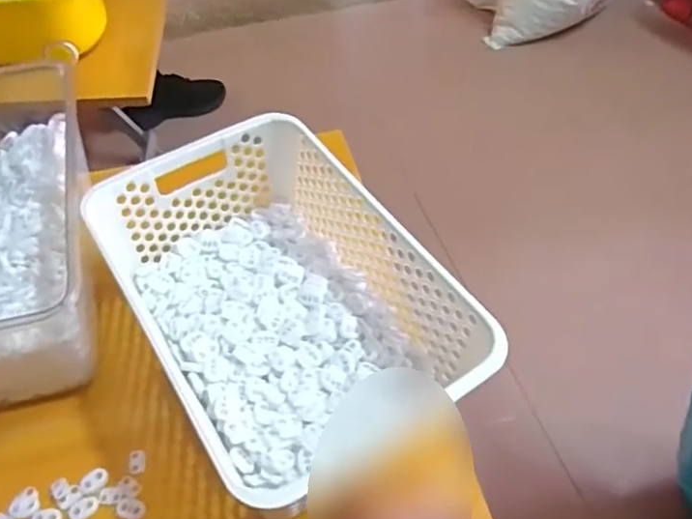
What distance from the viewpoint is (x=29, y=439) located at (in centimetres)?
47.3

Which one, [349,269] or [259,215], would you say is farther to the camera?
[259,215]

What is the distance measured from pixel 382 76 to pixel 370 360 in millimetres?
1376

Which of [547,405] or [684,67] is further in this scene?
[684,67]

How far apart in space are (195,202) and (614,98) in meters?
1.533

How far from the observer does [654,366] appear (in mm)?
1265

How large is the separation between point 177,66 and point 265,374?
3.983 feet

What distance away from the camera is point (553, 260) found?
4.775 ft

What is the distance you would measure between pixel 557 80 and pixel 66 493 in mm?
1723

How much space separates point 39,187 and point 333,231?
0.275m

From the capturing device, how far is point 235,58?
1.602 meters

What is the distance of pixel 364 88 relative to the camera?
5.636ft

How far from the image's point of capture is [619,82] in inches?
69.74

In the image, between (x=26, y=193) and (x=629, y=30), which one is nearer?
(x=26, y=193)

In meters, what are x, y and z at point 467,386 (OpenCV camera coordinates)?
(0.075, 0.080, 0.393)

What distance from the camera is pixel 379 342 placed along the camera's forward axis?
51.3cm

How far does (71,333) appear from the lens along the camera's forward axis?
1.409ft

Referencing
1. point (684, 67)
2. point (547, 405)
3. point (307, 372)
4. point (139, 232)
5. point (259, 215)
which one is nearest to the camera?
point (307, 372)

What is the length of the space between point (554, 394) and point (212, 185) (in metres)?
1.073

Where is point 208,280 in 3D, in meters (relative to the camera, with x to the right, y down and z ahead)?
(-0.127, 0.019, 0.551)

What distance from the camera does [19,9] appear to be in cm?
73.1

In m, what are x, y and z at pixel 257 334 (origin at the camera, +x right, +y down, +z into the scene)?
(-0.073, 0.062, 0.498)

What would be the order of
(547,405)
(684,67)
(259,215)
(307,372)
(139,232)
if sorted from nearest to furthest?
(307,372)
(139,232)
(259,215)
(547,405)
(684,67)
